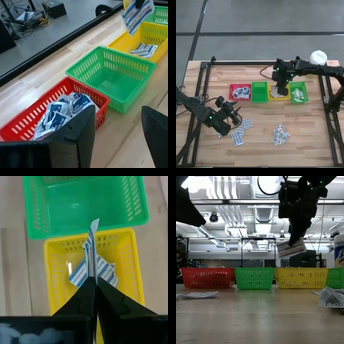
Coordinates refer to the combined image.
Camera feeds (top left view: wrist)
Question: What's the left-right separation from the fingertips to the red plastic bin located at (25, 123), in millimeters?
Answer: Left: 150 millimeters.

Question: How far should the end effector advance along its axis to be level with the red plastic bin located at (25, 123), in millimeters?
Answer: Approx. 125 millimeters.

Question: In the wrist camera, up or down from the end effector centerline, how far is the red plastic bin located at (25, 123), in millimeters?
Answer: Down: 96 millimeters.

